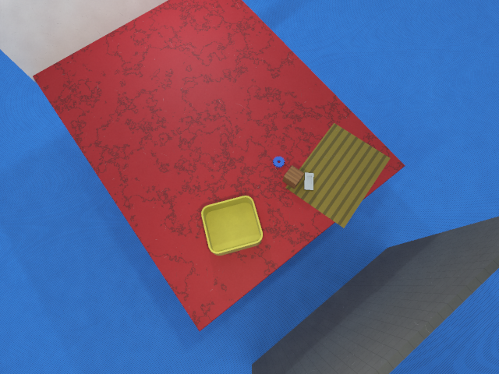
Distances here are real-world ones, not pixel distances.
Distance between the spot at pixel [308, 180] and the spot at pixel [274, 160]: 146 millimeters
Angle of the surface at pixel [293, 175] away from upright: 90 degrees
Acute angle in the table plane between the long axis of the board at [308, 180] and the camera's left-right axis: 85 degrees
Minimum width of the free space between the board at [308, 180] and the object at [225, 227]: 195 millimeters
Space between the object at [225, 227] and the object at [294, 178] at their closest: 142 millimeters
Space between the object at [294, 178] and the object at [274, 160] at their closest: 31 millimeters
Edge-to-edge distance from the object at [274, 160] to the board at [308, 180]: 82 millimeters
